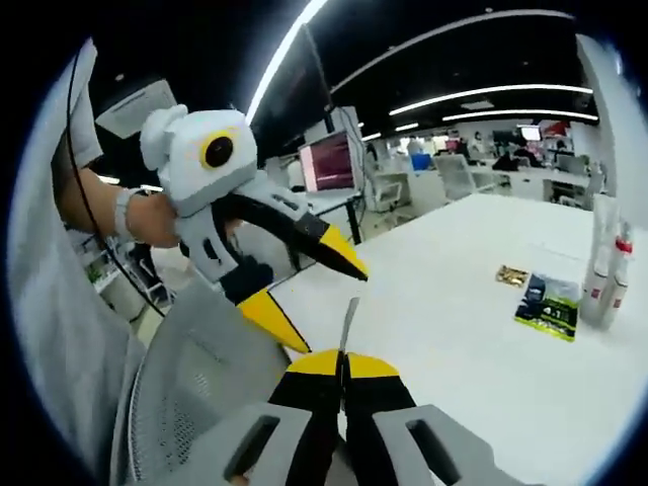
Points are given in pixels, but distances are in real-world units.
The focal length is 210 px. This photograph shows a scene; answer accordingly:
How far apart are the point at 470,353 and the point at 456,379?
0.143 feet

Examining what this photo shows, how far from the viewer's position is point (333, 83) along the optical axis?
2.98 metres

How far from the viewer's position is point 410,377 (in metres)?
0.21

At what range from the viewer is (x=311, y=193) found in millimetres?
892

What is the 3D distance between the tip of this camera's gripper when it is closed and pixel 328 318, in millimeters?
243

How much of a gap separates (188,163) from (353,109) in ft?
17.36

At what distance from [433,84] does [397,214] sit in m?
3.05

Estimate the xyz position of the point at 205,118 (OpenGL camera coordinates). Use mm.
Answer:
(-84, 85, -96)

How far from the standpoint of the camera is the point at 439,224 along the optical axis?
0.66 metres

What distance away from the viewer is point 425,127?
4568 mm

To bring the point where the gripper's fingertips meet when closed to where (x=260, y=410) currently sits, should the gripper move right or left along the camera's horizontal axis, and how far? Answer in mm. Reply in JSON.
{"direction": "left", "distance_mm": 36}

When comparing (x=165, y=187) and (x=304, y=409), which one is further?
(x=165, y=187)

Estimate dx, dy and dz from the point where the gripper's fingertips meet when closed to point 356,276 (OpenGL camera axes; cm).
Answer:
(0.4, 3.8, -3.5)

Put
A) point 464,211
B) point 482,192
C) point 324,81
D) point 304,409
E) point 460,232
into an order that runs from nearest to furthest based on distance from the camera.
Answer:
point 304,409 < point 324,81 < point 460,232 < point 464,211 < point 482,192

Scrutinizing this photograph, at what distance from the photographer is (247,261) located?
129 millimetres

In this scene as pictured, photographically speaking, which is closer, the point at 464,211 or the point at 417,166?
the point at 464,211

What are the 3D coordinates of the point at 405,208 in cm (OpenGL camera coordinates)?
(101.0, 68.0, -301.9)

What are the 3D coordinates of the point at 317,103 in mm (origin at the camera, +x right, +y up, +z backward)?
(-59, 448, -523)

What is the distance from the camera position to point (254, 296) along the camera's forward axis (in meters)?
0.12

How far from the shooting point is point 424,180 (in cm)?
247.5

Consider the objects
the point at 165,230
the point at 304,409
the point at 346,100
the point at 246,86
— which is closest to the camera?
the point at 304,409

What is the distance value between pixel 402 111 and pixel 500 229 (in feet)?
17.64

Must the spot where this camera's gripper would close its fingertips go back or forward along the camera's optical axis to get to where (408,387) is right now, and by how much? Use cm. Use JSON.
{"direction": "forward", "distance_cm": 7.4}

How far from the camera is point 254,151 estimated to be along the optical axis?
13.3 cm

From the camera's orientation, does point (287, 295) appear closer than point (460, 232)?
Yes

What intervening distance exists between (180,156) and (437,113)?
6.07m

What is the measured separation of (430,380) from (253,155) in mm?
283
